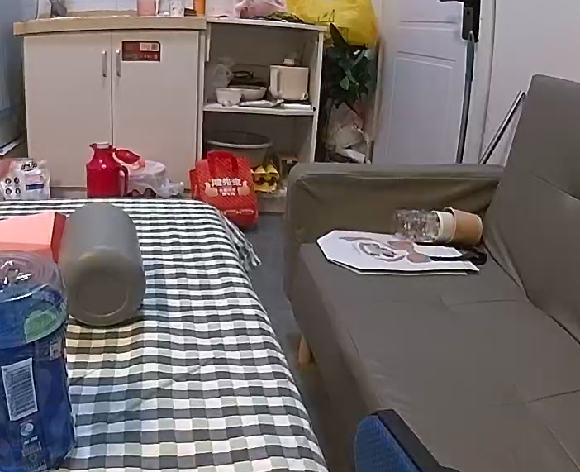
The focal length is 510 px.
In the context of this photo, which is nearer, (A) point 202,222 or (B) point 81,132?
(A) point 202,222

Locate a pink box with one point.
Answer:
(11,236)

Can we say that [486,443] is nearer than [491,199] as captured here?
Yes

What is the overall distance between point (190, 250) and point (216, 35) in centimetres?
175.3

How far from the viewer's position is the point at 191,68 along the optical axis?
1893 mm

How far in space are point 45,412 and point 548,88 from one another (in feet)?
3.948

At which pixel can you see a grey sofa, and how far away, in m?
(560,335), 0.891 m

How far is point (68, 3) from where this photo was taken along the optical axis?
199.5 centimetres

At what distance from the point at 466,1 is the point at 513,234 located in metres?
0.807

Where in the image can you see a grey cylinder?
[102, 273]

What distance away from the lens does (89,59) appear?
1786 mm

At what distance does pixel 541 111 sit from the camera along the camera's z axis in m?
1.077

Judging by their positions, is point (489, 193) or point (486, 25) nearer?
point (489, 193)

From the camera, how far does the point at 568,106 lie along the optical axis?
39.08 inches

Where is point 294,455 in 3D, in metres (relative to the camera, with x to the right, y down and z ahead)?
(0.008, 0.125, 0.277)

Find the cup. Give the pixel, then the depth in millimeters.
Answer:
(4,364), 198 millimeters

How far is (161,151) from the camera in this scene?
1.976 metres

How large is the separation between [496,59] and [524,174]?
1.541 ft

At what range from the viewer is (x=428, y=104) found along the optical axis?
6.008 feet

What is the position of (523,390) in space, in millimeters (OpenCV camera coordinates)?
(378, 225, 711)

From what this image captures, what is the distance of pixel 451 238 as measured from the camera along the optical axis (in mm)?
1182
